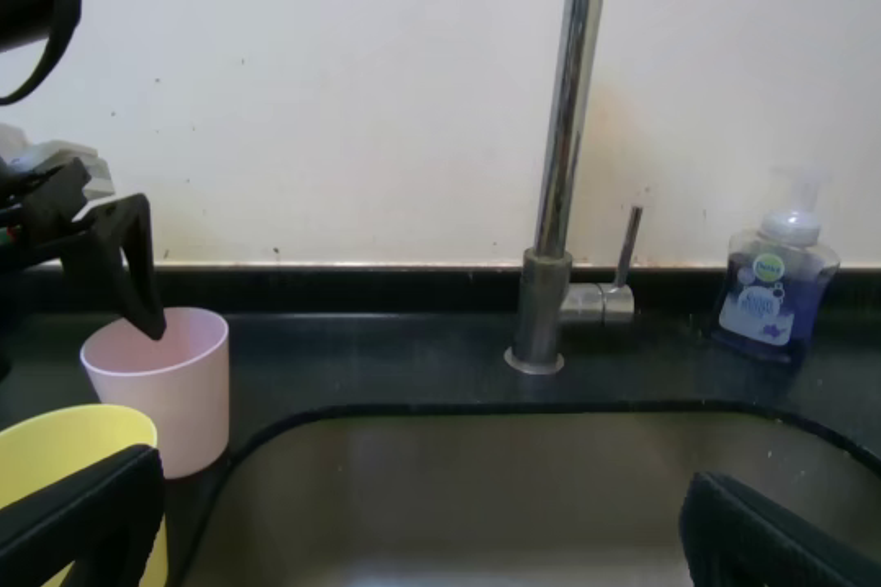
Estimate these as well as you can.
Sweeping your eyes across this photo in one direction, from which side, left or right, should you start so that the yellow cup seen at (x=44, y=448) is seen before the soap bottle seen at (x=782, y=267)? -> left
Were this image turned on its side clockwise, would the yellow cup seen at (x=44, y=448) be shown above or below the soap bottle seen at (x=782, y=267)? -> above
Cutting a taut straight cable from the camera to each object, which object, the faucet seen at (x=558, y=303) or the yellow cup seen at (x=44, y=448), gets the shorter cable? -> the yellow cup
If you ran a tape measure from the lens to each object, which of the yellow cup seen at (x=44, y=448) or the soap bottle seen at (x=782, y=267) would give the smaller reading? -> the yellow cup
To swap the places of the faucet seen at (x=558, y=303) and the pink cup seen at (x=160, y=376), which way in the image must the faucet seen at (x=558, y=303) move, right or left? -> left
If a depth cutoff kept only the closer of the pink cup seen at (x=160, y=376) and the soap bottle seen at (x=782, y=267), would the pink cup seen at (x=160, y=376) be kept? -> yes
